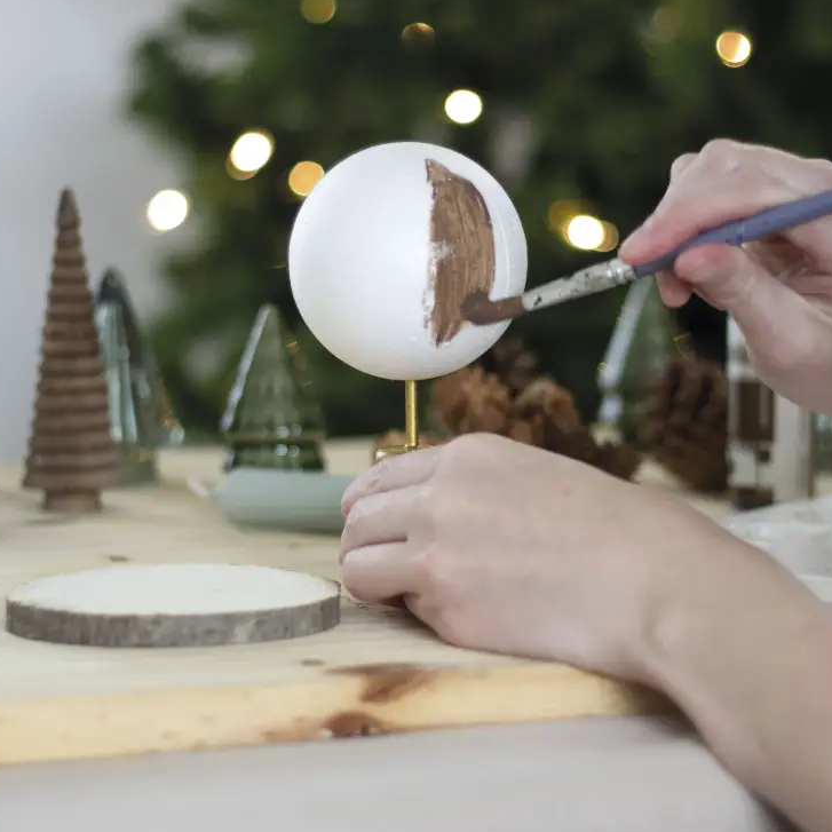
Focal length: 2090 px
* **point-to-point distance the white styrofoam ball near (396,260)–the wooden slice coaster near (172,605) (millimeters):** 151
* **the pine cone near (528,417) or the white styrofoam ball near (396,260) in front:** white styrofoam ball
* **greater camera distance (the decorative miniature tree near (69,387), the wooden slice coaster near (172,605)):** decorative miniature tree
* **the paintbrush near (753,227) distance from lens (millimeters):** 691
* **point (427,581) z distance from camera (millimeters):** 635
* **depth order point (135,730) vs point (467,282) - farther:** point (467,282)
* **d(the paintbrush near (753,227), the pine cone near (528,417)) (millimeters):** 203
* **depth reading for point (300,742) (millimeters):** 582
